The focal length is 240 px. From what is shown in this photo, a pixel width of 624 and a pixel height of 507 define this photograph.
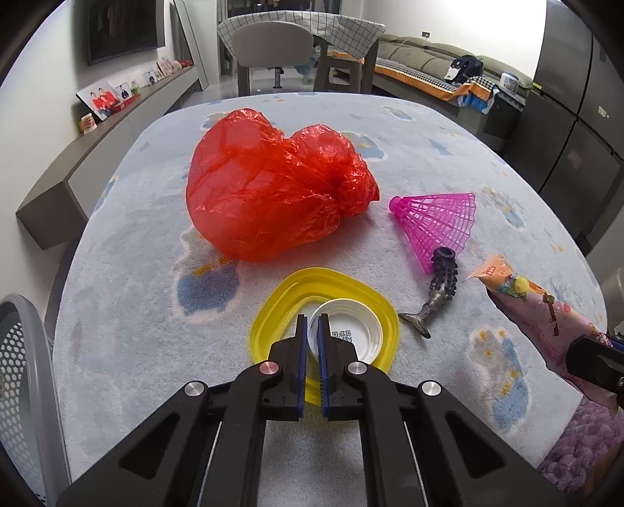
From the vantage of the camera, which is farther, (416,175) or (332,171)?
(416,175)

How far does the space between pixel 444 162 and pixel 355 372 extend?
0.331 m

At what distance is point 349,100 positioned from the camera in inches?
16.87

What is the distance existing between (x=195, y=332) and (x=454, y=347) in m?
0.165

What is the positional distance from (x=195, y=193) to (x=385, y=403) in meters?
0.136

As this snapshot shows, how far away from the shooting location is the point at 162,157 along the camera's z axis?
0.824 feet

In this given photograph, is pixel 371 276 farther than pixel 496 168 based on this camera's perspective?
No

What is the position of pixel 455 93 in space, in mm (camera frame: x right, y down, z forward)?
(960, -1128, 1089)

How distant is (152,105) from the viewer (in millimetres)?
916

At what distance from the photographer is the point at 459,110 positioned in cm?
116.6

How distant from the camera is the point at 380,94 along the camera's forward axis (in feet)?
6.697

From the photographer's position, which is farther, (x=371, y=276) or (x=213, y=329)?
(x=371, y=276)

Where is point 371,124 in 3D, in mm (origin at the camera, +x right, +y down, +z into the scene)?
(97, -226, 341)

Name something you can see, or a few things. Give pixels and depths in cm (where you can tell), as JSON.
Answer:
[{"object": "lid", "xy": [285, 300], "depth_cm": 13.5}, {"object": "rug", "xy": [137, 312], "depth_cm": 12.9}, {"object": "bag", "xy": [269, 187], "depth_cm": 14.0}, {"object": "white cap", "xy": [351, 332], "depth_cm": 12.9}, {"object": "shuttlecock", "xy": [441, 222]}]

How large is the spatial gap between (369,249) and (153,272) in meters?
0.164

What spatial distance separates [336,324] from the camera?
13.1cm

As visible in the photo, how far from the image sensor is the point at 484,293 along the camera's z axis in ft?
0.519

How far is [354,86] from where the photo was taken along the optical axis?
1245 mm
